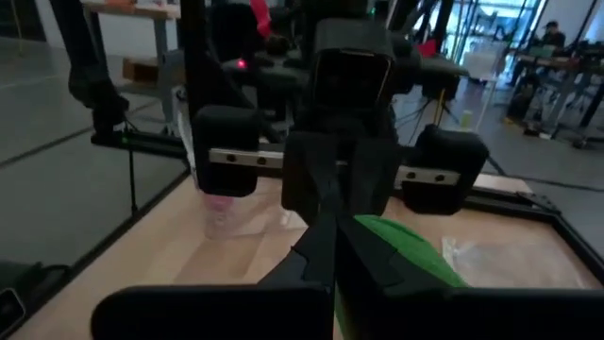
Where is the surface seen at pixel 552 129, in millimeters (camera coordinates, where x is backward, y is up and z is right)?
(-3802, 529, 3115)

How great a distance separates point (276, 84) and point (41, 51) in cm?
572.7

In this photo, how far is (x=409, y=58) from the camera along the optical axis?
0.183m

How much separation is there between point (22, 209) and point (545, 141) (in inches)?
192.54

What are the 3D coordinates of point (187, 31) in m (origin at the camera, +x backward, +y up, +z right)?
(-0.535, 0.247, -0.207)

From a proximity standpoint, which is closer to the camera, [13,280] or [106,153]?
[13,280]

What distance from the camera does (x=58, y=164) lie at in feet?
6.694

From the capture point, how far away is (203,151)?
7.65 inches

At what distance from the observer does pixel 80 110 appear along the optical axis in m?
2.895

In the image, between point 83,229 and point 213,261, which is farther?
point 83,229

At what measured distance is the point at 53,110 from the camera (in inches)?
111.55

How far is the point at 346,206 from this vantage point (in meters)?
0.155

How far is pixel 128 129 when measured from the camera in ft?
2.370

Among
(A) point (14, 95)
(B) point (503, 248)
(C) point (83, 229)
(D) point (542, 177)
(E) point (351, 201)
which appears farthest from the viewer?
(A) point (14, 95)

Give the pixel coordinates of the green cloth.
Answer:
[406,247]

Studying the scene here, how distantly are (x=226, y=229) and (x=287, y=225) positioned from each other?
0.098 meters

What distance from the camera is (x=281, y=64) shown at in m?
1.075

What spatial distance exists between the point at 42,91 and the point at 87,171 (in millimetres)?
2119
